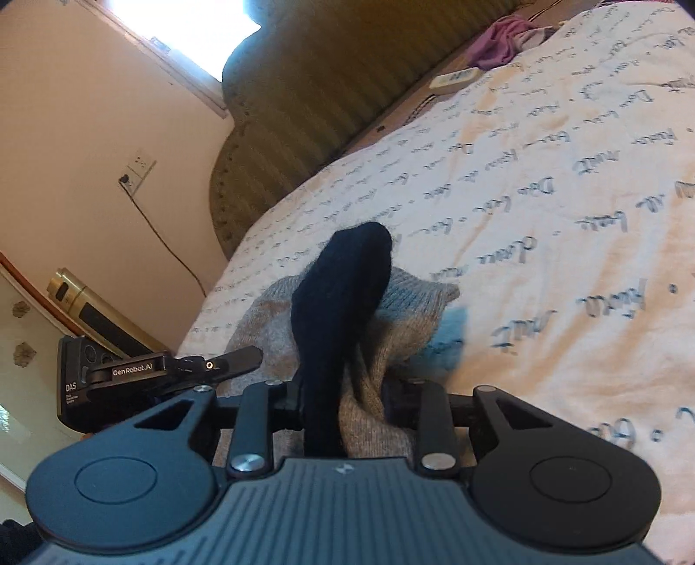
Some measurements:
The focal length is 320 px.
1. depth of the olive headboard located at (x=347, y=87)
Measure in cm. Just the number.
97.8
2. How much greater is the camera distance to point (x=120, y=274) than to point (x=265, y=44) in cm? Just the number.
14.9
3. How far does the camera sit from the white remote located at (x=454, y=78) in cm? Just the number.
65.0
4. does point (x=453, y=366) sit further than 9 cm away from the lens
yes
5. Find the distance between point (x=211, y=95) and the camera. Measure in cm. Just the number.
93.1
6. Not the pixel distance, the real one: how far is point (x=117, y=239) from the olive headboard located at (x=347, y=87) in cm? Just the number.
99.7
